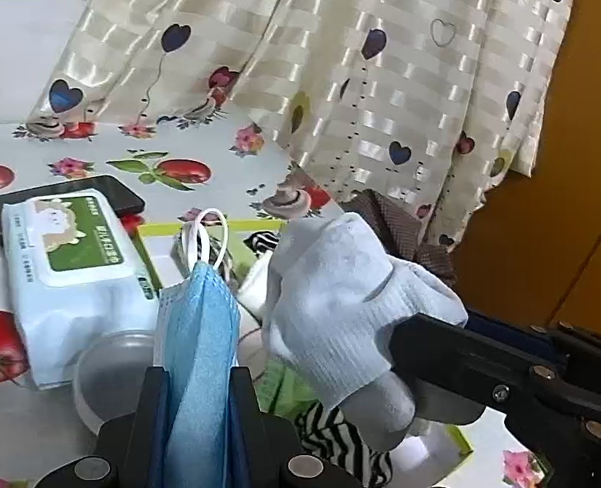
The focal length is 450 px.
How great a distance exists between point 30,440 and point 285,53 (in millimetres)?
643

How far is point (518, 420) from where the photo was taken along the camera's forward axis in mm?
107

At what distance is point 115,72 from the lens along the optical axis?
20.86 inches

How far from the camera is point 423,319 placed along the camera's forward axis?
13.1 centimetres

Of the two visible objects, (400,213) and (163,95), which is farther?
(400,213)

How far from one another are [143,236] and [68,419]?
0.567ft

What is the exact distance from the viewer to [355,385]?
13.6 cm

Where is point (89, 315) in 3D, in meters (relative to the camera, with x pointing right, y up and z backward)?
(-0.118, -0.041, -0.232)

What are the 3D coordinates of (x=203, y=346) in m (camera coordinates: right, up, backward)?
(-0.024, -0.026, -0.109)

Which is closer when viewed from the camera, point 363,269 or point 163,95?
point 363,269

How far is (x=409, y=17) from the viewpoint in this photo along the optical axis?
736mm

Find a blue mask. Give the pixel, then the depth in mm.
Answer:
[199, 362], 105 mm

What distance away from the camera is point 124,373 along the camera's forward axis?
0.211 metres

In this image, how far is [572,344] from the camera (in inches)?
5.66

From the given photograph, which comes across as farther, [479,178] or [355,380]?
[479,178]

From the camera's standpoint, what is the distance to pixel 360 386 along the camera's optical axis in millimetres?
136

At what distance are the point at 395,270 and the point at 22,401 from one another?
0.225 m

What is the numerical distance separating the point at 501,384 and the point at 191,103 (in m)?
0.627
